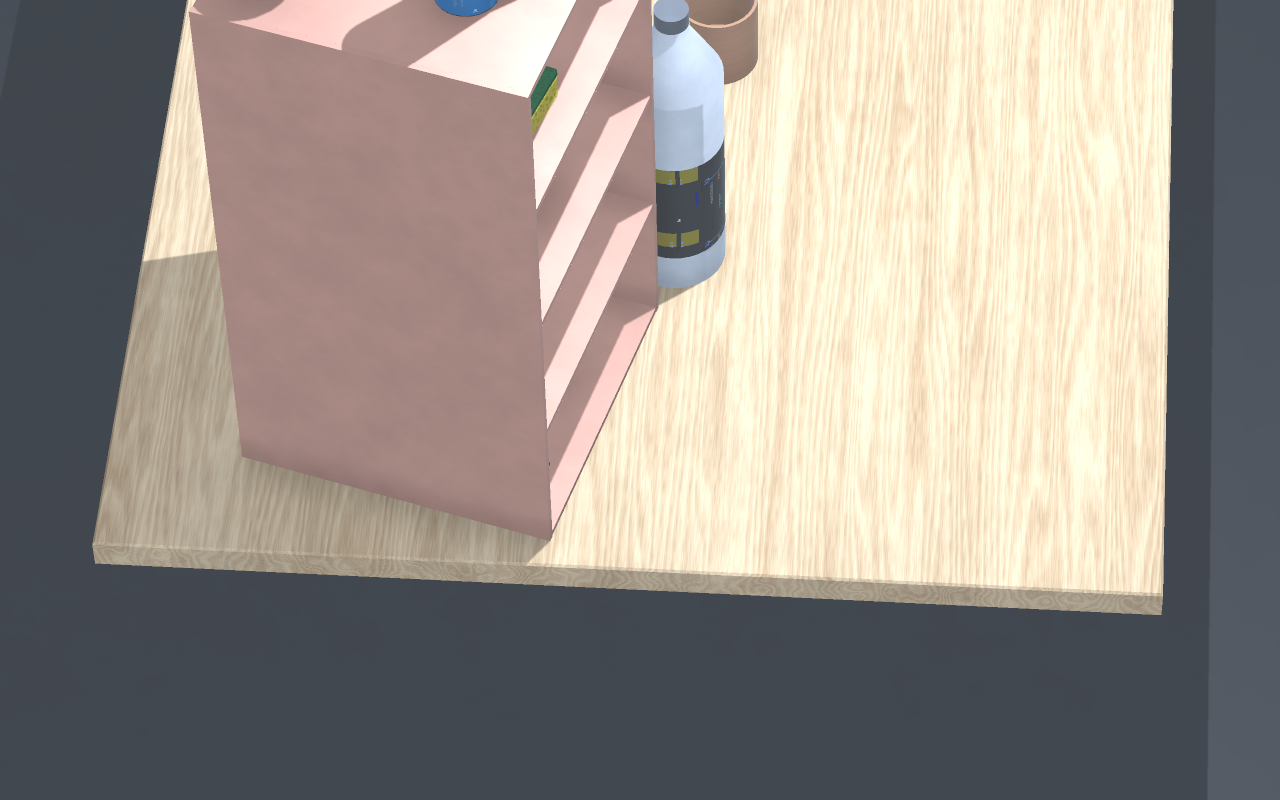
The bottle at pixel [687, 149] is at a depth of four hundred sixty-six centimetres.
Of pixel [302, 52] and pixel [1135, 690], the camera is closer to pixel [302, 52].
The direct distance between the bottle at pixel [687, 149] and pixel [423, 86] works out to forty-eight centimetres.
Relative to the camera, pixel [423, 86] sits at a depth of four hundred twenty-two centimetres.
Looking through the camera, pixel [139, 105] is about five hundred eighty-four centimetres away.
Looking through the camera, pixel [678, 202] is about four hundred seventy-one centimetres away.
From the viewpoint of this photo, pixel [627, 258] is four hundred sixty-three centimetres away.
